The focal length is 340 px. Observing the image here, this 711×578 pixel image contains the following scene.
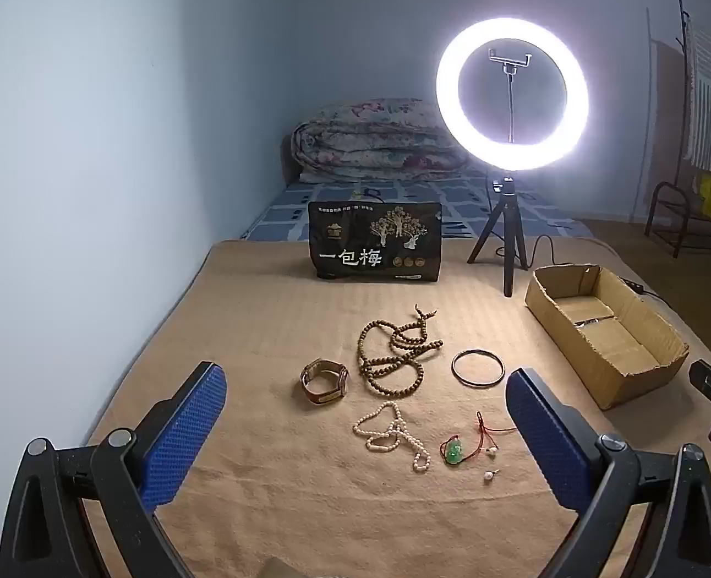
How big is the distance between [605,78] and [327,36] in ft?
5.286

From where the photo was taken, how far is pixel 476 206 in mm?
1000

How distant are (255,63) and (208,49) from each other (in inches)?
12.32

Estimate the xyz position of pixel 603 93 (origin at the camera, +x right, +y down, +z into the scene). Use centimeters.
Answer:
(146.4, -112.8, 134.7)

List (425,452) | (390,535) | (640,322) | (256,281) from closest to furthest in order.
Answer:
(390,535) → (425,452) → (640,322) → (256,281)

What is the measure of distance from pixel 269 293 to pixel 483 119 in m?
0.469

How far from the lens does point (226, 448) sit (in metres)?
0.323

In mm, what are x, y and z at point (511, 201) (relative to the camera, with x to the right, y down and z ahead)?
(271, -150, 532)

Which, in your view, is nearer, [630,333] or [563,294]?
[630,333]

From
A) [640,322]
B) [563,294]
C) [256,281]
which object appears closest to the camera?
[640,322]

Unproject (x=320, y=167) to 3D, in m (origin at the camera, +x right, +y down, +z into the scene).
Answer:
(-0.135, -0.464, 1.240)

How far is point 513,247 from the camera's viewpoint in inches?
21.65

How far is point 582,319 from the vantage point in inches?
18.11

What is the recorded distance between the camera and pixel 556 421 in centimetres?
7.5

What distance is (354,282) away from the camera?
60.8 cm

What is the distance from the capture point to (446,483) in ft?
0.928

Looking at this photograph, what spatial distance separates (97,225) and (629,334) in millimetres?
816

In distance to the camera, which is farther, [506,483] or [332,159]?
[332,159]

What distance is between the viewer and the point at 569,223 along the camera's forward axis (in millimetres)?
864

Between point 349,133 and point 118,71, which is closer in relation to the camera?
point 118,71

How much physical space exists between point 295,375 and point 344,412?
8.7cm

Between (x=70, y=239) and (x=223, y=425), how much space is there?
30.1 centimetres

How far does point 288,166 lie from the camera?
4.233 ft
